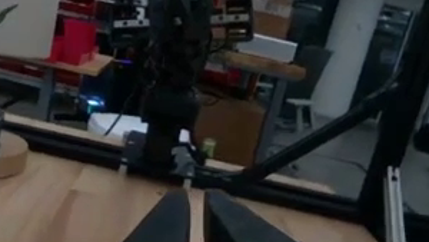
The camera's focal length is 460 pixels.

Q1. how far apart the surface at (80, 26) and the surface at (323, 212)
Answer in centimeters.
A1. 170

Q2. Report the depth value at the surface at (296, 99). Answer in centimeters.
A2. 320

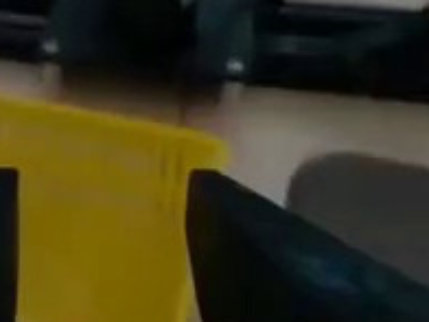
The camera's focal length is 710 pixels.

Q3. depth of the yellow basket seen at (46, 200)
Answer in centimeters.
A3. 36

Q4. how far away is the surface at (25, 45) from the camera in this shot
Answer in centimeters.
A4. 46

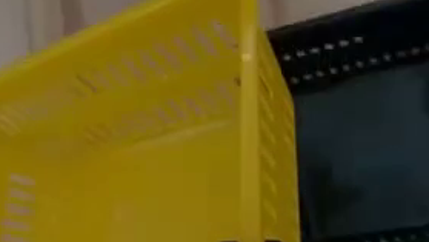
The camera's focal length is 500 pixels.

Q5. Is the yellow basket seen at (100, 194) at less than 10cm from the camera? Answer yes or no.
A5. no

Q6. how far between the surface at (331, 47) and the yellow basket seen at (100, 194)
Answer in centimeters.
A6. 16

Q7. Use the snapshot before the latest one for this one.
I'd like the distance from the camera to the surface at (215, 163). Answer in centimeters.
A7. 34

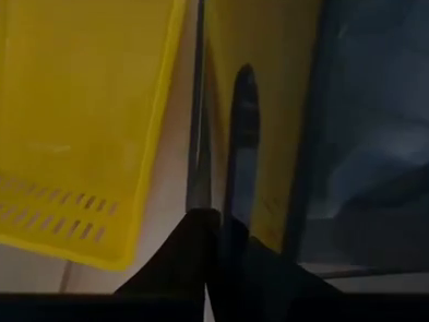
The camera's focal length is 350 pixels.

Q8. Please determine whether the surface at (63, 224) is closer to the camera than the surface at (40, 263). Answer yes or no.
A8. yes

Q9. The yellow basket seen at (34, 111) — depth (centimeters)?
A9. 20

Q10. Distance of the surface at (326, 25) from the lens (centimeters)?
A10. 19

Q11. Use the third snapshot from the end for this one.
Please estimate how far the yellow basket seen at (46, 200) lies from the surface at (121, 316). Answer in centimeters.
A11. 7

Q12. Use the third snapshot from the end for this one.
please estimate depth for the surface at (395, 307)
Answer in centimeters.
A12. 7

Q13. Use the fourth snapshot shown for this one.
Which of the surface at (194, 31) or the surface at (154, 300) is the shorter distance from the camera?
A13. surface at (154, 300)

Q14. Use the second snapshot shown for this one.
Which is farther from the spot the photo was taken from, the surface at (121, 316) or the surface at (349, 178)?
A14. surface at (349, 178)

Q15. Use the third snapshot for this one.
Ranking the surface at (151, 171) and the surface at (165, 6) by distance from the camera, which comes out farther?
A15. surface at (151, 171)

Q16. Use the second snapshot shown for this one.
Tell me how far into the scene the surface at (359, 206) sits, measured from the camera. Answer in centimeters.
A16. 40

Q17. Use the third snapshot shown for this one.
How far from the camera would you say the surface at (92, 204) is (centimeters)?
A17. 20

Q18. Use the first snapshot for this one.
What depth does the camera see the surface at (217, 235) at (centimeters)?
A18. 9

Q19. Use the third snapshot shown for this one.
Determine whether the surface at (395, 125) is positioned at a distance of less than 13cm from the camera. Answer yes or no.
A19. no

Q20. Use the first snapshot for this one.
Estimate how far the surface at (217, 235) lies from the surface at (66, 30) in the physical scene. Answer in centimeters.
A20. 223

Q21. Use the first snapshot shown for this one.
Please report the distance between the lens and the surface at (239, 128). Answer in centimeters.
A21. 255

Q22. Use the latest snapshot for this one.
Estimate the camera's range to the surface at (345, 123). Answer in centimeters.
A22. 21

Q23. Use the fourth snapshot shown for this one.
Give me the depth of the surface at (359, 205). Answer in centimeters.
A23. 22

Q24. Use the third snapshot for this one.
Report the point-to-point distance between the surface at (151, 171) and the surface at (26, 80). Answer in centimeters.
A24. 6

